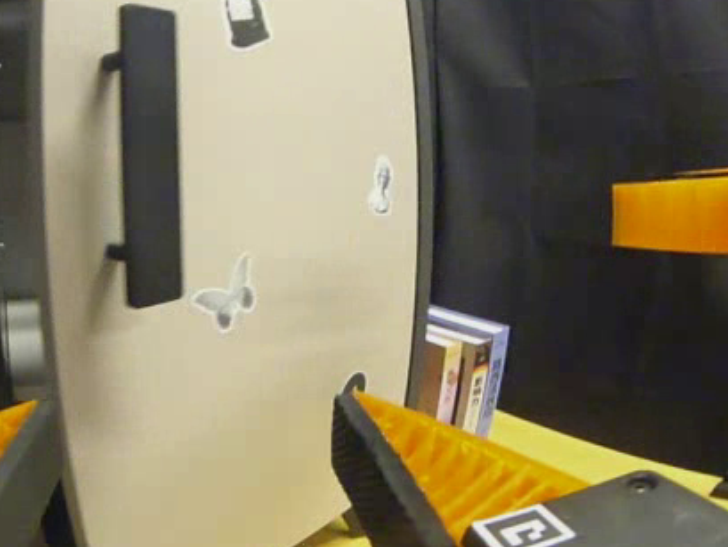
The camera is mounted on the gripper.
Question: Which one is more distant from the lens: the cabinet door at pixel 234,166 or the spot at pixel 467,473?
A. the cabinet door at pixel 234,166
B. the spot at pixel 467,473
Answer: A

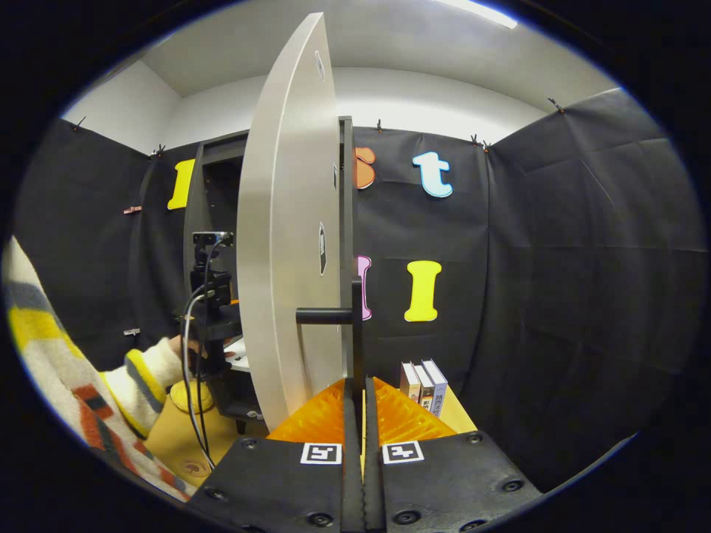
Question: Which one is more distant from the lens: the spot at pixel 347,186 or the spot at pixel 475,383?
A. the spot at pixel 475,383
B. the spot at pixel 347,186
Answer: A

